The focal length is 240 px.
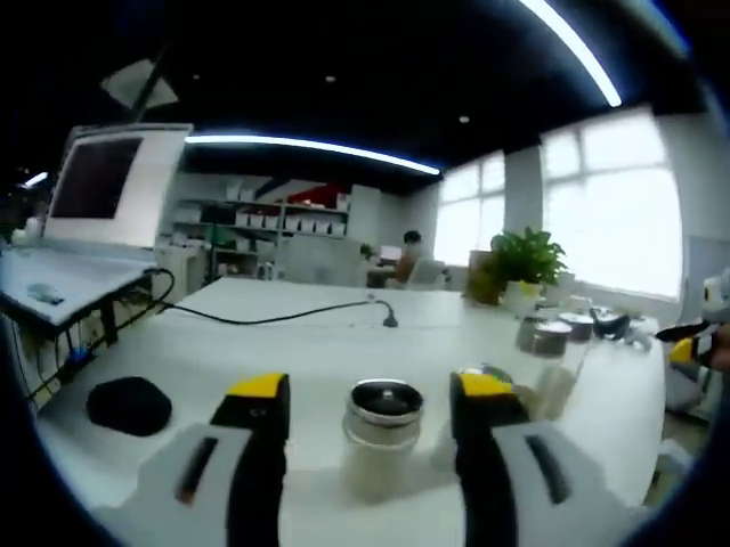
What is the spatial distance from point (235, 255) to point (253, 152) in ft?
7.649

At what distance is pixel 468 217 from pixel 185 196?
5.792 metres

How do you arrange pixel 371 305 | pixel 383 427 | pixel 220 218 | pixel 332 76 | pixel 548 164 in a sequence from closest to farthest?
1. pixel 383 427
2. pixel 371 305
3. pixel 332 76
4. pixel 548 164
5. pixel 220 218

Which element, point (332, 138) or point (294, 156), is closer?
point (332, 138)

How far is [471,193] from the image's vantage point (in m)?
3.604

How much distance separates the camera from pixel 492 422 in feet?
0.208

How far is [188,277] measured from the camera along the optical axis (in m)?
2.791

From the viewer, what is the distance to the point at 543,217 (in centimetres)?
221.5

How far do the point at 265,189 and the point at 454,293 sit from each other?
16.153ft

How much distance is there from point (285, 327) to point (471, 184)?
13.077 feet

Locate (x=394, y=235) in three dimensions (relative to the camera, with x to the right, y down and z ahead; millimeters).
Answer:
(555, -844, 5802)

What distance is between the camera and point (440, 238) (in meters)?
4.443

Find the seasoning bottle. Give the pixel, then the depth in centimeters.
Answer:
(384, 440), 10.0 centimeters

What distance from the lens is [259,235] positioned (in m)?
4.765

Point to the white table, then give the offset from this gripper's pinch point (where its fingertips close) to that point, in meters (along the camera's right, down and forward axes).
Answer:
(318, 342), offset (-0.093, 0.081, 0.284)

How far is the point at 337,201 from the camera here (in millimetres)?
5281

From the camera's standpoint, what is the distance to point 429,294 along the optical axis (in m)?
1.165

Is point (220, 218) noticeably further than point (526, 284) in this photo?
Yes

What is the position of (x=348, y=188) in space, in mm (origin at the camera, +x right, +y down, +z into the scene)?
(-552, -1942, 5462)
